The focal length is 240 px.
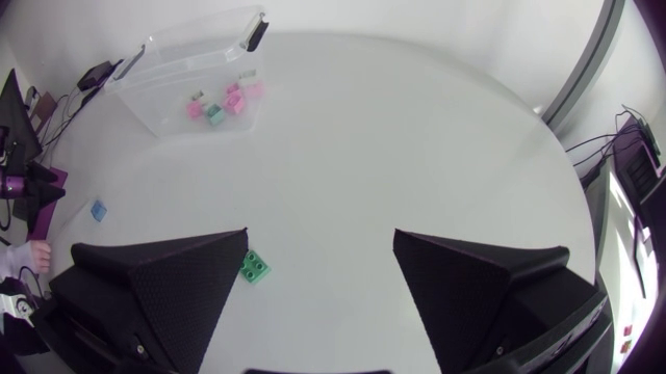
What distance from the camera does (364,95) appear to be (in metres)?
0.449

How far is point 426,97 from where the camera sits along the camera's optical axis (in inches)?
17.62

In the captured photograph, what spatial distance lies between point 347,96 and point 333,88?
0.116 feet

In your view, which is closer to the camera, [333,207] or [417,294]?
[417,294]

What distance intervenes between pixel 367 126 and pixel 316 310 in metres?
0.304

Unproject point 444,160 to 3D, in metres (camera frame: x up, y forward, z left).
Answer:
(0.025, 0.364, -0.205)

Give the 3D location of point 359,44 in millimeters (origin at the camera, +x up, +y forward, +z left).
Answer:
(354, 565, -97)

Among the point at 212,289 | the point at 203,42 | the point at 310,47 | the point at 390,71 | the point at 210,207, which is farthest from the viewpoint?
the point at 310,47

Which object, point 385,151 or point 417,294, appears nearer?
point 417,294

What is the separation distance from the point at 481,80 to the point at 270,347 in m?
0.723

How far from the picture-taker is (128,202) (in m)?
0.336

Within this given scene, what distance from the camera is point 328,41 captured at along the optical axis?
0.576m

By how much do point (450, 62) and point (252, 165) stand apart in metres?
0.567

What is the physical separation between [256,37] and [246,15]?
0.111m

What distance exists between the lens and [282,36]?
0.603 metres

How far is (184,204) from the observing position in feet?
1.098

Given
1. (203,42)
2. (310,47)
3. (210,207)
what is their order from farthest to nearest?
(310,47) → (203,42) → (210,207)

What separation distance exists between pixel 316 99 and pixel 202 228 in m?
0.311

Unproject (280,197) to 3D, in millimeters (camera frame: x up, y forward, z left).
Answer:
(-33, 339, 62)

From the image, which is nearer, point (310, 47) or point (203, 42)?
point (203, 42)

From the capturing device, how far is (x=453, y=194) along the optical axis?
1.088 ft

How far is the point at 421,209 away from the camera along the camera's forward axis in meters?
0.322

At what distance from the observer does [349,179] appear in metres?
0.351
